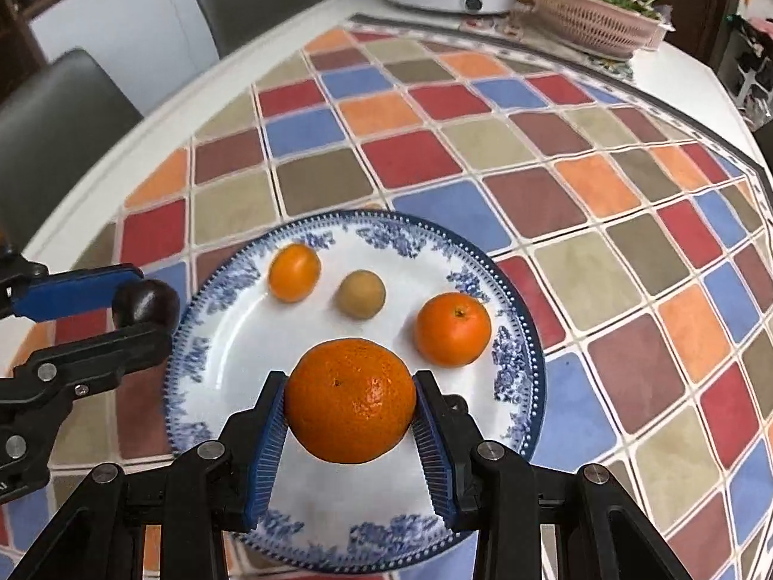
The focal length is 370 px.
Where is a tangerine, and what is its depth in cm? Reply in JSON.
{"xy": [295, 267], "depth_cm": 21.4}
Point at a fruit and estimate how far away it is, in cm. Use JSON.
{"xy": [349, 392], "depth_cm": 10.0}
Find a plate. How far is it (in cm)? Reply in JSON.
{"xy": [349, 519], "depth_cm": 15.6}
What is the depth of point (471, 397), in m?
0.185
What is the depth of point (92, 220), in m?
0.306
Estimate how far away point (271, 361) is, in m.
0.210
